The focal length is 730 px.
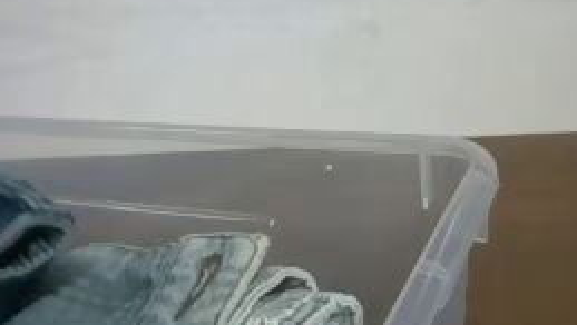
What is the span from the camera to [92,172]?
0.365 m

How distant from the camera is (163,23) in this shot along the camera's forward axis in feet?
2.069

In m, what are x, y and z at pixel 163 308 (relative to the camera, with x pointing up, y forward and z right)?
(-0.052, 0.263, -0.043)

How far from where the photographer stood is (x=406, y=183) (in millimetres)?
329

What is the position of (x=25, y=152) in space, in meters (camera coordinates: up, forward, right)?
(0.004, 0.368, -0.123)

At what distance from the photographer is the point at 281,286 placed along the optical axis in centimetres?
27.3

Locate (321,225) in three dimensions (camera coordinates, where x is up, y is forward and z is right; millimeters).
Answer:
(-31, 349, 17)

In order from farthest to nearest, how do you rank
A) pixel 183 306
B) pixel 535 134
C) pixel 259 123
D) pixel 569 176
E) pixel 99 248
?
1. pixel 259 123
2. pixel 535 134
3. pixel 569 176
4. pixel 99 248
5. pixel 183 306

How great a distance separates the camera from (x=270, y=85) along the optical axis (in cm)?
63.5

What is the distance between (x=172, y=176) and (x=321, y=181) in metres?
0.072

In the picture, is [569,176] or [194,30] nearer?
[569,176]

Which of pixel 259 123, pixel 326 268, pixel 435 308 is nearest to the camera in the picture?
pixel 435 308

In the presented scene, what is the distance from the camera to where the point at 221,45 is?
628 mm

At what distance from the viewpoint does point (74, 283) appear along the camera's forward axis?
288mm

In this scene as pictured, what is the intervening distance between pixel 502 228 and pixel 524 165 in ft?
0.318

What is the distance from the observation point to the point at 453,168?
281mm

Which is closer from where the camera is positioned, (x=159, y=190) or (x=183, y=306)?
(x=183, y=306)

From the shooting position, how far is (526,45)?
1.863 feet

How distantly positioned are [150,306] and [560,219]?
314 mm

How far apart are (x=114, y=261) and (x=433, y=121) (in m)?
0.384

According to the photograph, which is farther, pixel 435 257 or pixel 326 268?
pixel 326 268

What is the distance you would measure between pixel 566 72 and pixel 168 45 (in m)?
0.332

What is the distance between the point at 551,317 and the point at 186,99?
388 mm
